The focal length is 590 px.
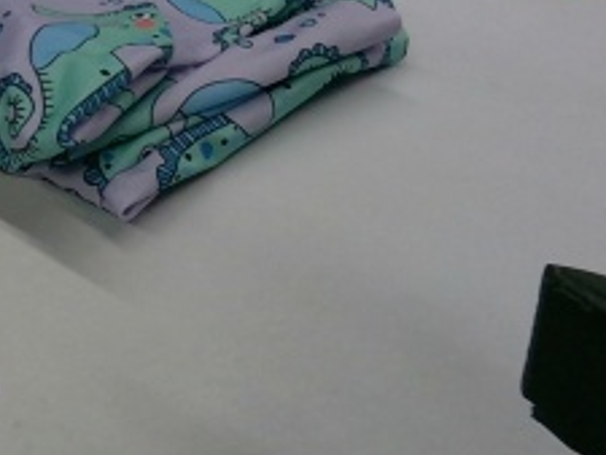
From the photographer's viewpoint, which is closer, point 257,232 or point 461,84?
point 257,232

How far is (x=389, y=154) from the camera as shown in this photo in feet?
0.783

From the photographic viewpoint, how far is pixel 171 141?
7.72 inches

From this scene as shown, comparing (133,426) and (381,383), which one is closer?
(133,426)

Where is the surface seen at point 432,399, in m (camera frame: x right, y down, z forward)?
(0.034, 0.047, 0.165)

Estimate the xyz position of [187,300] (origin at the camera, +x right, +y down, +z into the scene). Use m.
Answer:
(-0.035, 0.022, 0.175)

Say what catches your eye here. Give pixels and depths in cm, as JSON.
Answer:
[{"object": "cloth", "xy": [146, 47], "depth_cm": 18.9}]

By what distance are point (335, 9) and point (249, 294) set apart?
129mm

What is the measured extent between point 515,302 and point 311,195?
7.5cm

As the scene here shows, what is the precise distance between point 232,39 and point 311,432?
151 millimetres

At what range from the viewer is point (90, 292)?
170mm

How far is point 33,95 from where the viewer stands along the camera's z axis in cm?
16.3

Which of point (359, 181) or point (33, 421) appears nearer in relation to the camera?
point (33, 421)

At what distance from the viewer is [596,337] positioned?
0.085 m

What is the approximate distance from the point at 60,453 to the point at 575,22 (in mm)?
329

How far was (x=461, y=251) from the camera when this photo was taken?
20.6cm

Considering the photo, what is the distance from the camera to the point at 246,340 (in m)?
0.168

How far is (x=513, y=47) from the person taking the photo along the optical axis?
0.313m
